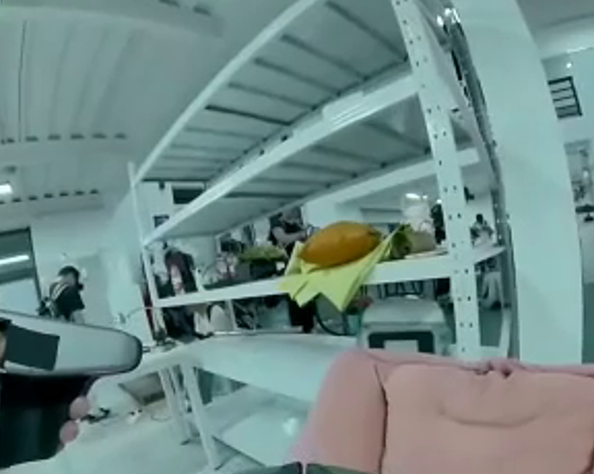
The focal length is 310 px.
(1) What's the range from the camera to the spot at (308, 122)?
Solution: The camera is 1.71 m from the spot at (308, 122).
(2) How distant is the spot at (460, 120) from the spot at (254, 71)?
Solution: They're about 0.76 m apart.
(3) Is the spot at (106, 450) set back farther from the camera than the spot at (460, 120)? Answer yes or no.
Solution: yes
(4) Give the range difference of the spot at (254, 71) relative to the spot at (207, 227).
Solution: -0.77 m, approximately.
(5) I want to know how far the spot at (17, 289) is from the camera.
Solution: 3.65 m, roughly.
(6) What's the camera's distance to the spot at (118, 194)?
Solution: Maybe 4.66 m.
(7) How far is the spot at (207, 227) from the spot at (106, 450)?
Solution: 1.86 m or so.
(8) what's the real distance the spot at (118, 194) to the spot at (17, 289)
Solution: Roughly 2.09 m.
